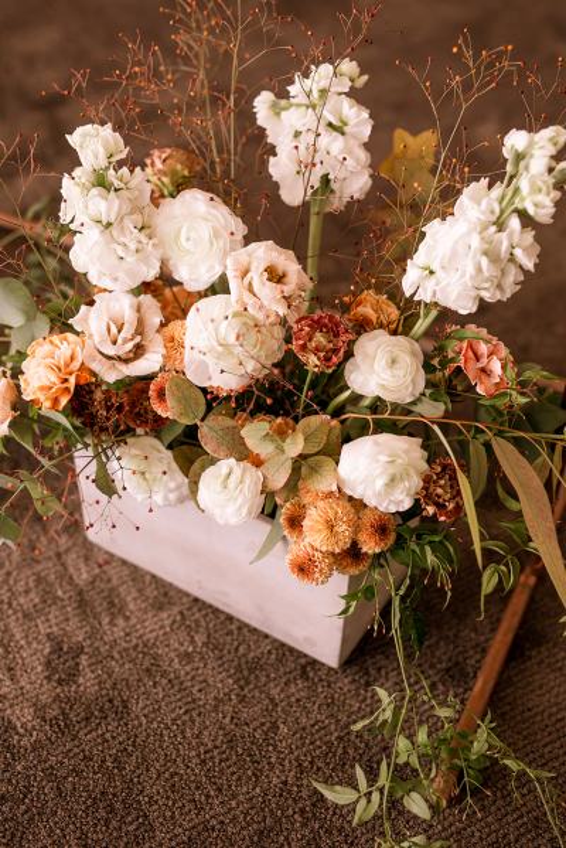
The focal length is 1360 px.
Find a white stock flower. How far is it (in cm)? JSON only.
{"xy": [471, 254], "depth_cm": 81.1}
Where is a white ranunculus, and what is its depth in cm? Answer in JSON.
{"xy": [197, 237], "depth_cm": 90.5}
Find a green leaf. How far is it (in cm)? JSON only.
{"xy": [464, 497], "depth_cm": 88.4}
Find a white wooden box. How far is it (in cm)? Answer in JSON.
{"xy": [228, 569], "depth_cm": 109.3}
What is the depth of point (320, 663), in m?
1.127
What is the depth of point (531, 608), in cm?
118.5
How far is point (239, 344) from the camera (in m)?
0.895
